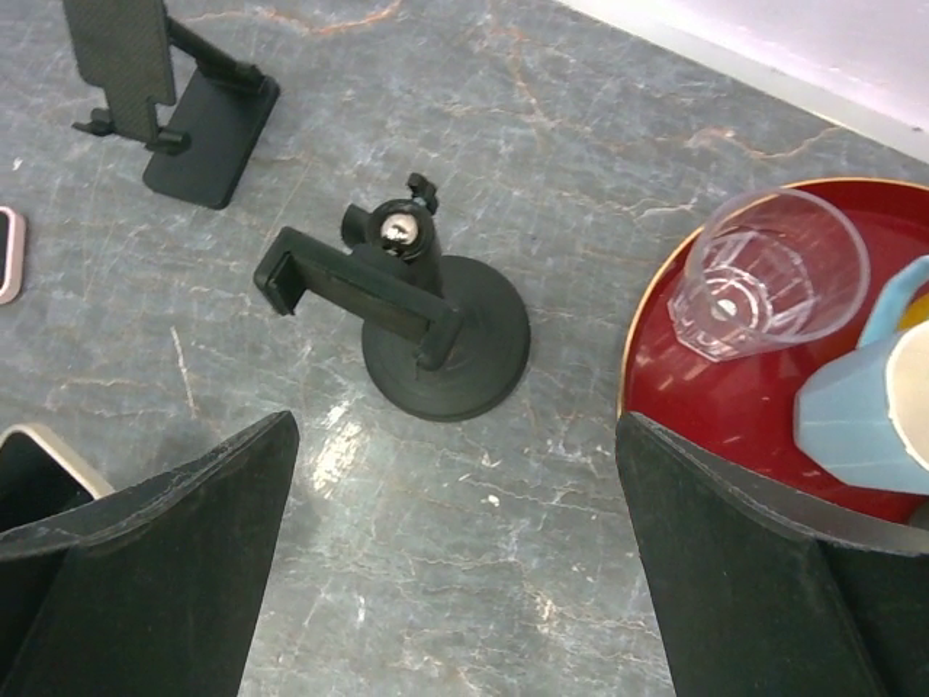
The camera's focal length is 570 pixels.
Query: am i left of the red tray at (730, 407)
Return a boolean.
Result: True
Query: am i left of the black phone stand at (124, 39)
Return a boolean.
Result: False
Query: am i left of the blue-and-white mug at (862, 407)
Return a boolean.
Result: True
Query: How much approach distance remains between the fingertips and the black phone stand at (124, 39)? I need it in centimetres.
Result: 27.0 cm
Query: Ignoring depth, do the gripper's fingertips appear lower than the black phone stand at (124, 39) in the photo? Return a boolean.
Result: True
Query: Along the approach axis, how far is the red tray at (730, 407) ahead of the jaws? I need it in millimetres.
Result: 122 mm
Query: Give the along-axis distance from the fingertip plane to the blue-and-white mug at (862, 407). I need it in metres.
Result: 0.067 m
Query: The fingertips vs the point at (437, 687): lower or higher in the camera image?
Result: Higher
